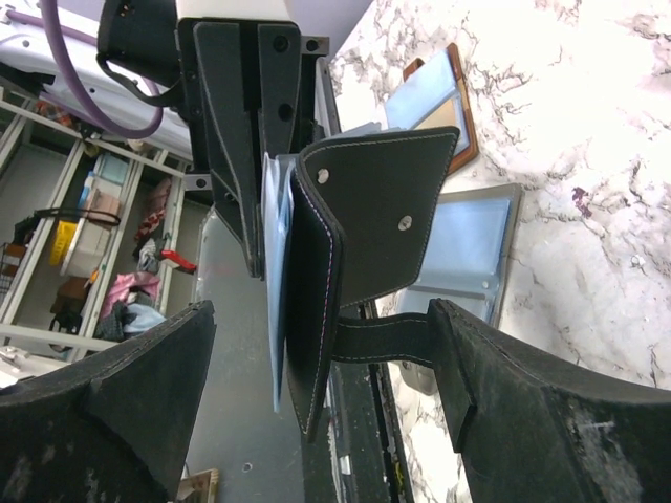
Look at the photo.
the spot at (72, 330) depth (from camera)	2003 mm
distance the spot at (232, 73) to the spot at (501, 313)	236 mm
farther from viewpoint the spot at (257, 462) vs the spot at (180, 51)	the spot at (257, 462)
sensor-to-spot at (439, 476) distance	300 mm
the spot at (501, 313) distance from lens	297 mm
measured depth of the spot at (414, 389)	345 mm
depth at the spot at (232, 73)	199 mm
